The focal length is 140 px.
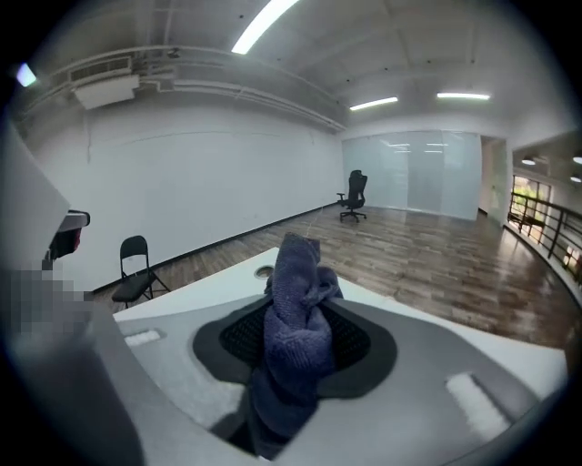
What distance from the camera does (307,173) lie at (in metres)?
3.498

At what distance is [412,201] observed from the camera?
9.902 ft

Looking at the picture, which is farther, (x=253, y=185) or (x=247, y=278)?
(x=253, y=185)

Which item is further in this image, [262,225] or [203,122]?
[262,225]

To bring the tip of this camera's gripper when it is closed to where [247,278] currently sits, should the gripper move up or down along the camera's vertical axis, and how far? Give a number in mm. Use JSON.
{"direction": "down", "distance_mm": 78}

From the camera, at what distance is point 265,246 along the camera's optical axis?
7.312ft

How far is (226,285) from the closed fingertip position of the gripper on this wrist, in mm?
296

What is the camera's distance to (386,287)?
110.4cm

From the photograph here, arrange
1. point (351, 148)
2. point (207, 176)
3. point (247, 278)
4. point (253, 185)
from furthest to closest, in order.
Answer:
point (351, 148) → point (253, 185) → point (207, 176) → point (247, 278)

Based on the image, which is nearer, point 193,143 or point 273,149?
point 193,143

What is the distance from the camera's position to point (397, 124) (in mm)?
2606

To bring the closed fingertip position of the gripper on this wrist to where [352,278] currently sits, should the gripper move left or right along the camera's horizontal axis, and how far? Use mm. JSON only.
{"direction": "right", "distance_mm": 596}

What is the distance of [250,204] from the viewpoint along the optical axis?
2.715 metres

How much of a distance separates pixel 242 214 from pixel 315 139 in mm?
2853

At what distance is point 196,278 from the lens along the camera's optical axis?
1.532 metres

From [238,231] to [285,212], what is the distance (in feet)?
3.994

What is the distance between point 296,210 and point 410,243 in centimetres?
257.8

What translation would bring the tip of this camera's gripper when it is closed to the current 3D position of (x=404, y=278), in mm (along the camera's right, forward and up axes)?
(1128, 1040, -435)

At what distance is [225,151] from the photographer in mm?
2164

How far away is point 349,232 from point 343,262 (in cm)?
92.2

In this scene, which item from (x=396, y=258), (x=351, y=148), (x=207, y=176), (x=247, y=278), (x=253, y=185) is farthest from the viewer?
(x=351, y=148)

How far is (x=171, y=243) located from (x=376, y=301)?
2833mm

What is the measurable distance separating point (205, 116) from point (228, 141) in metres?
0.655

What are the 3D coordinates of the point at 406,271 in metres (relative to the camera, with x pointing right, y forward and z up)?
(1.213, 1.210, -0.446)

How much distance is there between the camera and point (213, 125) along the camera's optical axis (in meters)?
1.891

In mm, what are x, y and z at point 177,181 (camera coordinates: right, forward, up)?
(-1927, 1789, 806)

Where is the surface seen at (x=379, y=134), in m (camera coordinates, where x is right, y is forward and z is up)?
(2.410, 3.059, 2.734)
